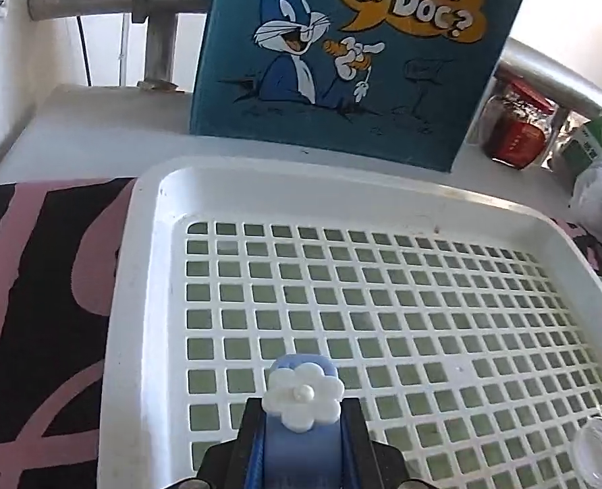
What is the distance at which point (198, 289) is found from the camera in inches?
7.54

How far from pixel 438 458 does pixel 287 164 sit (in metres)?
0.179

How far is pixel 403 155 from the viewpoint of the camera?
1.262 ft

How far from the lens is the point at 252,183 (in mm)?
237

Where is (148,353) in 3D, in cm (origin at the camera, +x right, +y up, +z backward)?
(-5.5, -3.8, -13.7)

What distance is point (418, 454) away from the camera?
0.153 meters

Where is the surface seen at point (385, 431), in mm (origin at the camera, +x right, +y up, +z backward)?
(36, -77, -158)

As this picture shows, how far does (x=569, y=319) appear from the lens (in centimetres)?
25.2

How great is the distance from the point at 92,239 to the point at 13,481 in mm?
135

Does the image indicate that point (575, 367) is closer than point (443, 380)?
No

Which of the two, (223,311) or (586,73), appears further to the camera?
(586,73)

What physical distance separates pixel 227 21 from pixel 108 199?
161 millimetres

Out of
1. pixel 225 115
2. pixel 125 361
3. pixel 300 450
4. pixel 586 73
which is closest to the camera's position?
pixel 300 450

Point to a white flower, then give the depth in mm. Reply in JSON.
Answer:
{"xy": [303, 391], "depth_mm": 100}

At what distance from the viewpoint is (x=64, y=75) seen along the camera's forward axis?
42.1 cm

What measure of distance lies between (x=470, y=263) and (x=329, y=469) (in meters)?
0.208

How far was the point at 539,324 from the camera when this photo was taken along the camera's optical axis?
0.777 ft

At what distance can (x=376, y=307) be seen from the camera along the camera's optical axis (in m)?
0.211

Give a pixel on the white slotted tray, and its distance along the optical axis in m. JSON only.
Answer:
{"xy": [133, 324], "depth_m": 0.139}
